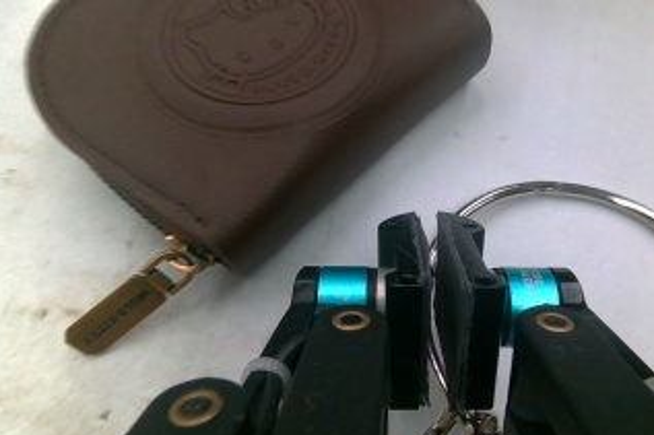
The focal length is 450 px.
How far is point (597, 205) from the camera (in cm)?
13.3
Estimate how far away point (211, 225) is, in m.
0.095
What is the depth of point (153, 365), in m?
0.108
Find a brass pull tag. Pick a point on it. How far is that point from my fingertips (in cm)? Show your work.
Where the fingertips would meet: pixel (426, 277), depth ≈ 11.4 cm
Brass pull tag: pixel (143, 293), depth ≈ 10.4 cm
Ahead = object depth - fingertip depth = 10.4 - 11.4 = -1.0 cm
Right of the fingertips ≈ -6.7 cm
Down from the fingertips ≈ 0.3 cm
Total distance = √(ahead² + right² + down²) = √((-1.0)² + (-6.7)² + 0.3²) = 6.8 cm
